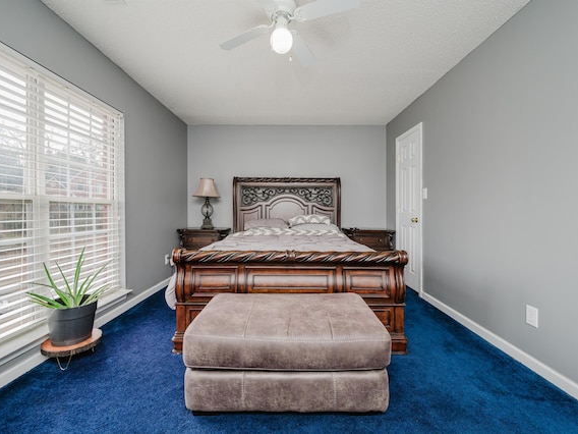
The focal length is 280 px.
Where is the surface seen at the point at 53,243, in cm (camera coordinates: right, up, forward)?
(-175, -20, 202)

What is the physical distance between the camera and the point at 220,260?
200 cm

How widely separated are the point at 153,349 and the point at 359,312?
61.9 inches

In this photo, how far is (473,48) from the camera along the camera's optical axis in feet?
7.90

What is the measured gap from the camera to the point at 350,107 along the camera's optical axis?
3711 mm

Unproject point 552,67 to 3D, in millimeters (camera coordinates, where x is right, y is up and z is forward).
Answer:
(1644, 933, 1759)

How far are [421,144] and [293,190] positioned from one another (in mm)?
1889

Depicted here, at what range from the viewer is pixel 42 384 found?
164cm

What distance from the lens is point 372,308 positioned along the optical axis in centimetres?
202

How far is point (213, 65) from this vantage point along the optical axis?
8.69ft

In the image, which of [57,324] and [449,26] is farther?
[449,26]

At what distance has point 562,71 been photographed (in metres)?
1.70

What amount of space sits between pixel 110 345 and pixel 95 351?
11cm

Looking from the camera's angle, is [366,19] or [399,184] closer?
[366,19]

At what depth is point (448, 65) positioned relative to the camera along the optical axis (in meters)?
2.69

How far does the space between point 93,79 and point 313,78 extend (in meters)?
2.05

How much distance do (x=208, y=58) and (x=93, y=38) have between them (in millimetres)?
908

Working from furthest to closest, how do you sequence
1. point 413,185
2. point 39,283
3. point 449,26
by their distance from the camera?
point 413,185 > point 449,26 > point 39,283

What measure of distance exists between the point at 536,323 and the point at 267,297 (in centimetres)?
179

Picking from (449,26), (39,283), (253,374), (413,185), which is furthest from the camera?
(413,185)

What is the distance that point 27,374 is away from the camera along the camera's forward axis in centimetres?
174

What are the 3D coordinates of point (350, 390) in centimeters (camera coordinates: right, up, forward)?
(30, -84, 135)

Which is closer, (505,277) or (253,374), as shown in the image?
(253,374)
